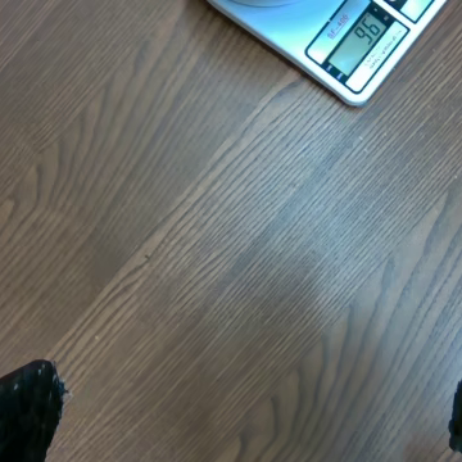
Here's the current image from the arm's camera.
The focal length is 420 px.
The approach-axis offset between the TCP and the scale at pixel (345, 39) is 11.5 inches.
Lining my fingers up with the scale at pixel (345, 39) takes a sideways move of 2.6 inches to the right.
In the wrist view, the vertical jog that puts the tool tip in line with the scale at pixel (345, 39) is 2.6 inches up.
